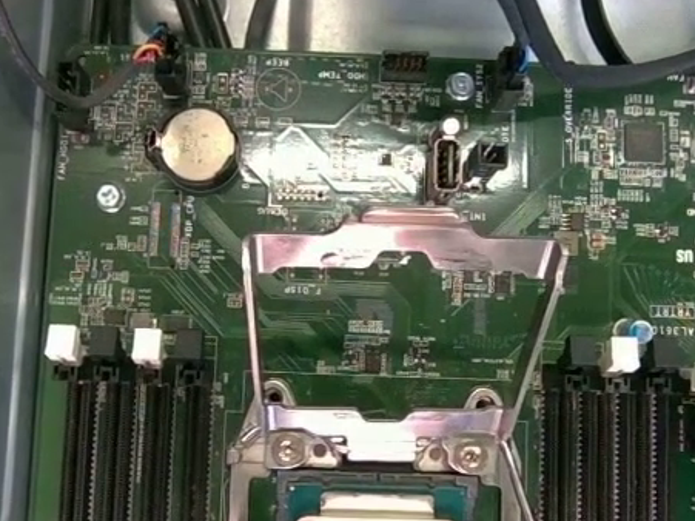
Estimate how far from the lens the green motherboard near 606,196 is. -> 172 mm
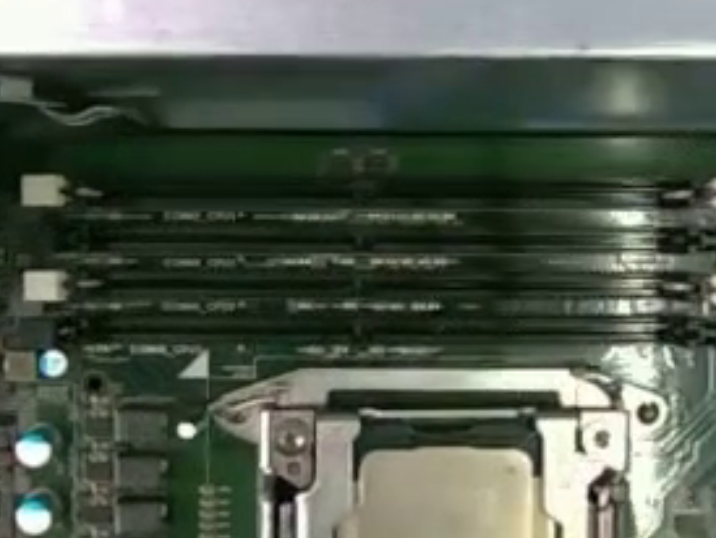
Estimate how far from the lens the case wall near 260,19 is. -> 86 mm
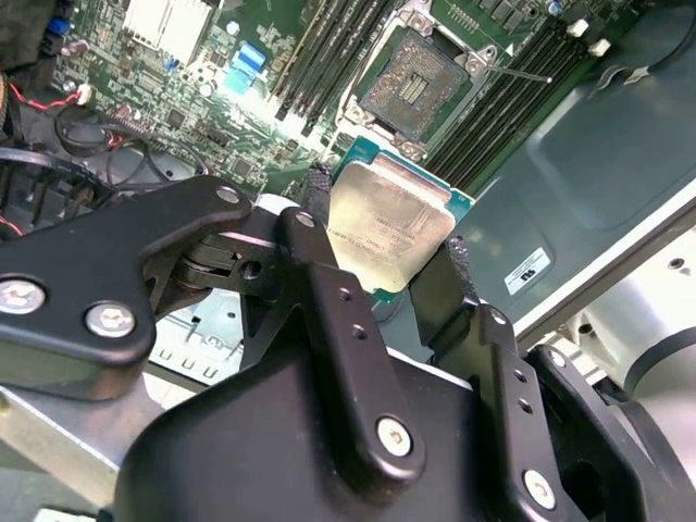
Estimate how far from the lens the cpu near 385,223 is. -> 142 mm
